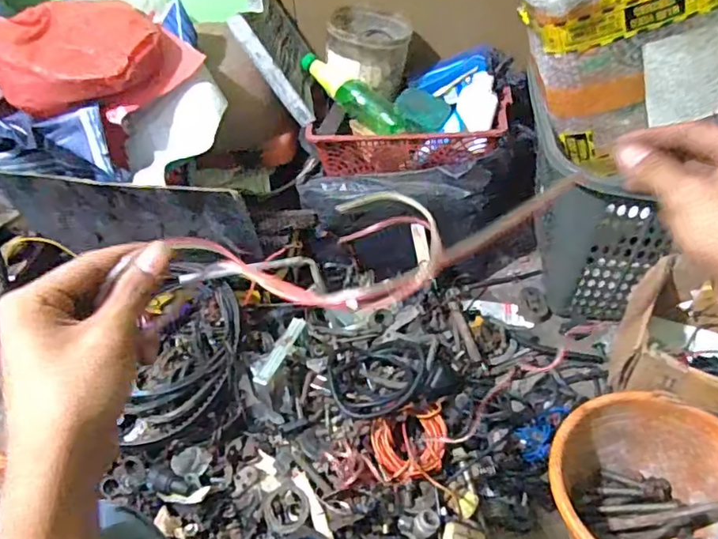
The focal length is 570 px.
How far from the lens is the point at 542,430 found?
2.715 feet

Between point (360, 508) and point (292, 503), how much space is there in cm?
9.1

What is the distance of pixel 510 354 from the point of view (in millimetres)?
953

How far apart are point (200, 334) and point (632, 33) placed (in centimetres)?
73.0

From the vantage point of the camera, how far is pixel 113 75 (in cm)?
75.2

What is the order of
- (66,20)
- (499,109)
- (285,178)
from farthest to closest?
(285,178)
(499,109)
(66,20)

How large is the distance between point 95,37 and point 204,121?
0.600 feet

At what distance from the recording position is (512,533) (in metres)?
0.790

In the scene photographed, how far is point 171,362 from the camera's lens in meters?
0.849

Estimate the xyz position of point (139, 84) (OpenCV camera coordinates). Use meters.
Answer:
(-0.324, -0.274, 0.838)

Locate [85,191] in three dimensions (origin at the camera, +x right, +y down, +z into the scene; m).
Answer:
(-0.424, -0.121, 0.881)

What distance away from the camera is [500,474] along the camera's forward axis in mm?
814

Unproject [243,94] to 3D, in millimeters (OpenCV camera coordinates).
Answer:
(-192, -290, 938)

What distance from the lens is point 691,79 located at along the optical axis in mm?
758

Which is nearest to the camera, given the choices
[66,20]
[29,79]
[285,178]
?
[29,79]

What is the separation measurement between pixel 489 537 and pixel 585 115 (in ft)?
2.011

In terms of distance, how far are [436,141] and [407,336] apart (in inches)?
12.81

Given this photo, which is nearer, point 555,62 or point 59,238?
point 555,62

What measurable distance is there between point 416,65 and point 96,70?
552 mm

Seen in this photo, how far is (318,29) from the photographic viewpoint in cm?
103.6

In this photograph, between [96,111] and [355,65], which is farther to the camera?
[355,65]

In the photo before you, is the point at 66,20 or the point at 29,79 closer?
the point at 29,79

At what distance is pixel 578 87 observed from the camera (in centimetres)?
78.0
